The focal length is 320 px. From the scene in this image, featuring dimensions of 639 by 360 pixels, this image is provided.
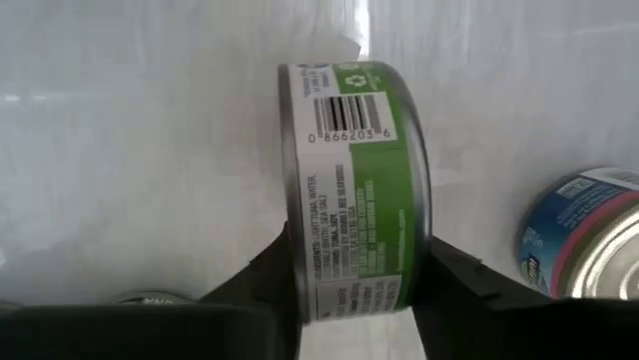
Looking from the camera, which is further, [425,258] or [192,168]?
[192,168]

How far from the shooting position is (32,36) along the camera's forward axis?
5.30 inches

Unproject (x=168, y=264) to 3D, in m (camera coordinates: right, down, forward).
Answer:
(-0.081, 0.042, 0.165)

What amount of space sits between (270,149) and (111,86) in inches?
2.95

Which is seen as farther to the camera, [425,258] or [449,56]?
[449,56]

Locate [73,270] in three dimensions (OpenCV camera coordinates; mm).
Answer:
(-129, 45, 163)

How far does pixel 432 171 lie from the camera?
160 millimetres

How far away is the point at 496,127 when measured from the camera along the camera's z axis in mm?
156

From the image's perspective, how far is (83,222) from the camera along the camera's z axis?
157 millimetres

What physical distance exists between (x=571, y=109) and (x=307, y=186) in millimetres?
156

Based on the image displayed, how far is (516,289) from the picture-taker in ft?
0.20

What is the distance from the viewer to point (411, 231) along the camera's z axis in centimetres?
7.3

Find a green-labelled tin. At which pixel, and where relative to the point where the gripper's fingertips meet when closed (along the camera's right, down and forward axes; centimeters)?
(355, 190), offset (-0.4, -1.7, -3.9)

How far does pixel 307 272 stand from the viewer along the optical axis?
0.07 metres

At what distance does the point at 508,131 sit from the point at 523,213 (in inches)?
1.79

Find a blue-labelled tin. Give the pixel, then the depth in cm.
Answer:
(590, 235), 13.6 cm

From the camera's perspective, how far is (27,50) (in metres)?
0.14

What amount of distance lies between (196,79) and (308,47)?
0.05 meters
